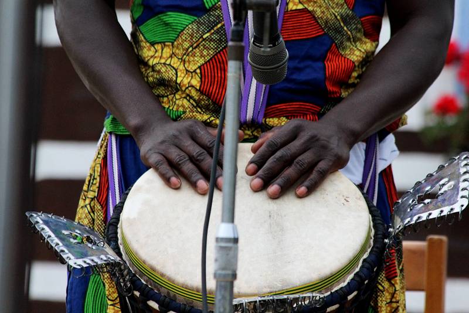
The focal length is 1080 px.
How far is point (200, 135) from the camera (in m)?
1.551
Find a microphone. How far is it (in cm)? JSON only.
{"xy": [267, 49], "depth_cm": 130.5}
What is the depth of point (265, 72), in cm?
131.8
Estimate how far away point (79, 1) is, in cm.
173.6
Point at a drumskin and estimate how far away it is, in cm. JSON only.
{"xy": [256, 231], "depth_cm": 147.4}
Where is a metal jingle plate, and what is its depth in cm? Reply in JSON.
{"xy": [74, 242], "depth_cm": 141.0}
